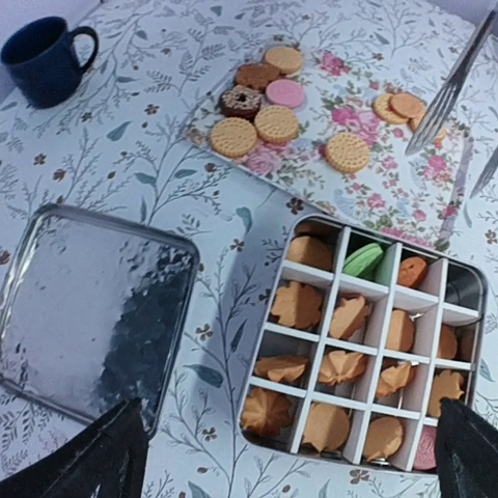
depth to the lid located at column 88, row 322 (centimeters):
27.3
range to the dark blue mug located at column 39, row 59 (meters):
0.278
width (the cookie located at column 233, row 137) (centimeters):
4.7
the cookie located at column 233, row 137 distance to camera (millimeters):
343
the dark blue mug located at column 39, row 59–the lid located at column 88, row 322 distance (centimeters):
28.1
